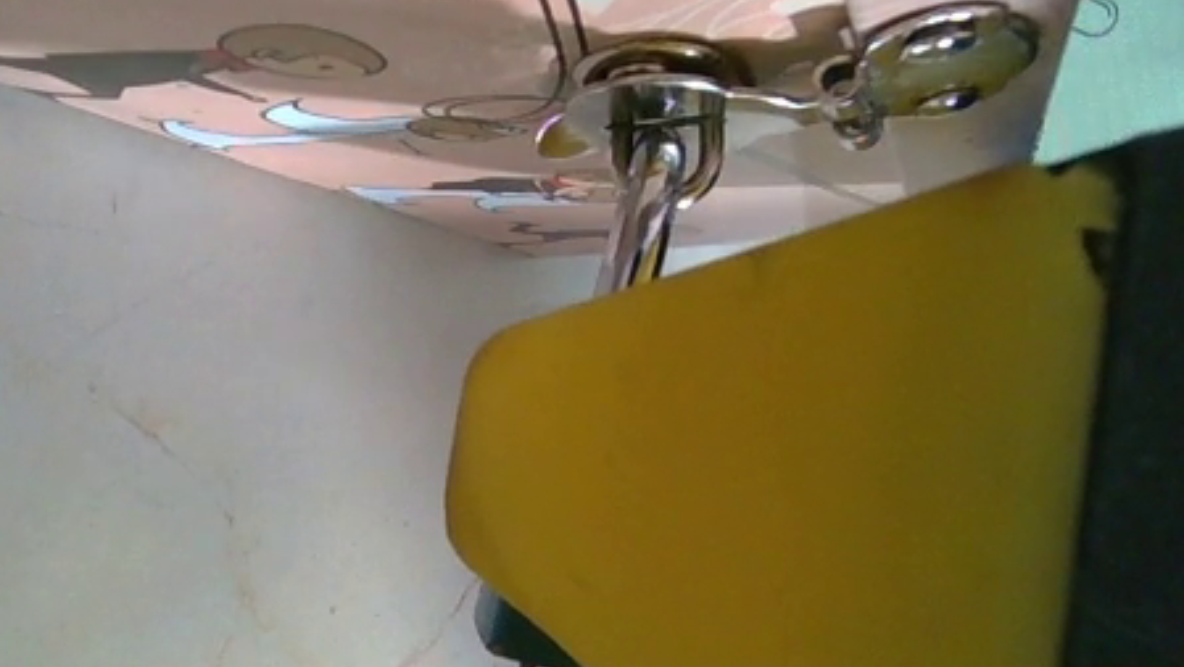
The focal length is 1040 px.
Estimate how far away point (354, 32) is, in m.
0.08
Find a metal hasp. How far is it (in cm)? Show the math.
Position in the image: (942, 59)
Opposite edges: (559, 114), (1031, 62)
Size in pixels = sqrt((1031 - 559)**2 + (114 - 62)**2) = 475 px
Actual size ~ 4.0 cm
Distance from the camera = focal length * actual size / size in pixels = 1040 * 4.0 / 475 = 8.8 cm
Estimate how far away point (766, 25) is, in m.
0.08
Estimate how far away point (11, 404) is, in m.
0.09
